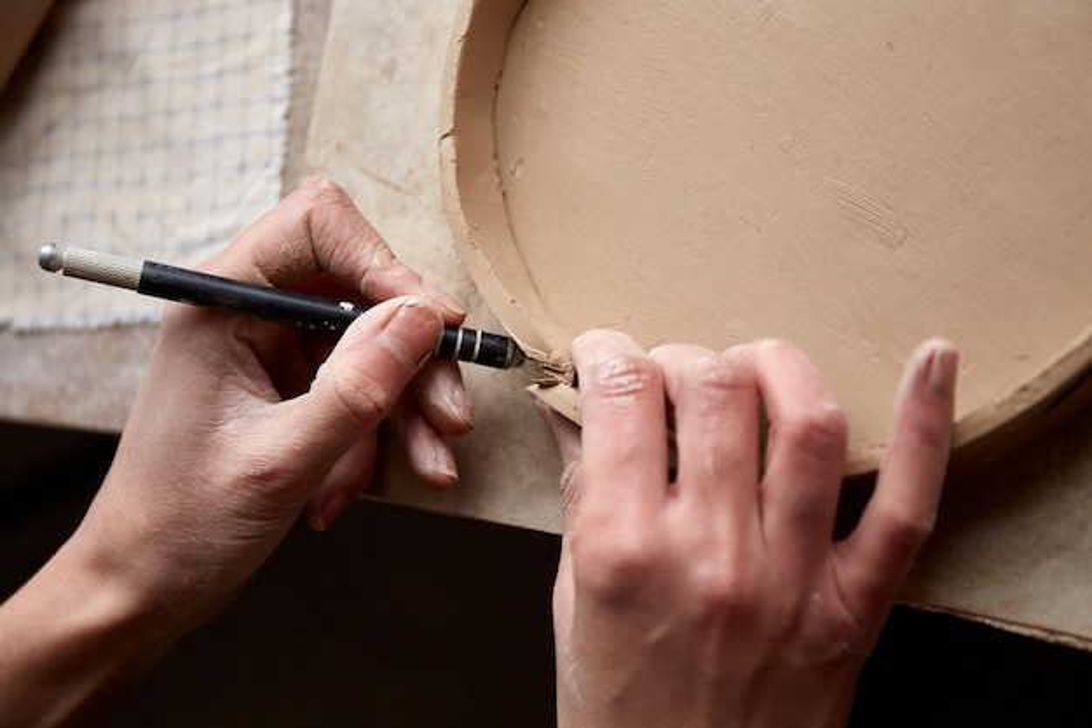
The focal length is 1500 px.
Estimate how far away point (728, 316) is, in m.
0.392
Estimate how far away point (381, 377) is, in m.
0.393
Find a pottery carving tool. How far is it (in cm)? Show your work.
Position in the image: (259, 301)
Endpoints: (39, 255), (524, 357)
Span in pixels = √((524 - 39)² + (357 - 255)²) = 496 px
Physical span ≈ 13.5 cm
Depth = focal length × physical span / span in pixels = 1500 × 13.5 / 496 = 40.8 cm
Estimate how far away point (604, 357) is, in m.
0.368
